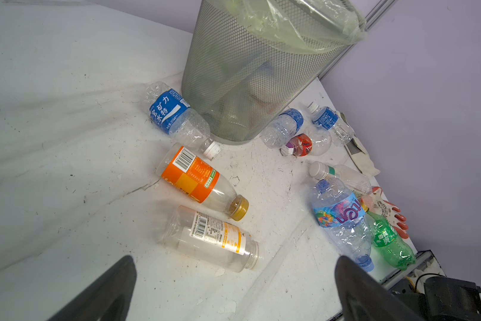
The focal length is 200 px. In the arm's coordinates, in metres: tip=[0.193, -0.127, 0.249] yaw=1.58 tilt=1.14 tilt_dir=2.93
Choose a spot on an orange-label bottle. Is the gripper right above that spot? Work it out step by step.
Orange-label bottle: pixel (188, 172)
Where the gripper would land: (156, 295)
Gap right in the image ~ 0.006 m
Gap up in the image ~ 0.142 m
Image right, in the arm's axes = (cos(yaw), sin(yaw)) = (cos(1.58), sin(1.58)) = (-0.009, 1.000)
Image up, in the arm's axes = (-sin(yaw), cos(yaw)) = (-1.000, -0.009)
Move = gap right * image right + gap up * image up = 0.006 * (-0.009, 1.000) + 0.142 * (-1.000, -0.009) = (-0.142, 0.005) m
Goal = tip + move = (0.193, -0.127) + (-0.142, 0.005) = (0.051, -0.122) m
Distance to move = sqrt((-0.142)**2 + 0.005**2) = 0.142 m
Lined up (within 0.02 m)? 0.142 >= 0.02, so no
